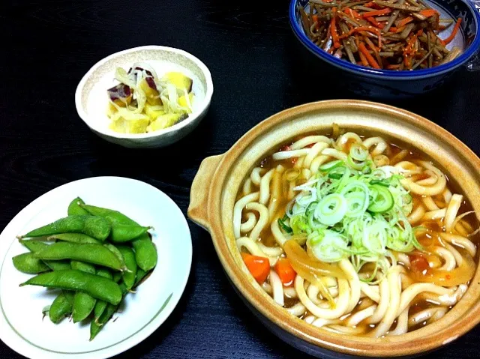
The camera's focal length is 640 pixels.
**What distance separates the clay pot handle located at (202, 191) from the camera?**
424 millimetres.

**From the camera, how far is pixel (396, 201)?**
437 millimetres.

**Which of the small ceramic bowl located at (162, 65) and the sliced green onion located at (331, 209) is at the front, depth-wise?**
The sliced green onion.

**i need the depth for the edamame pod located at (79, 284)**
422 millimetres.

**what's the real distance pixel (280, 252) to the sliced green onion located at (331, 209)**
46 millimetres.

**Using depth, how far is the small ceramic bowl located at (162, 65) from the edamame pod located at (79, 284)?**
227 millimetres.

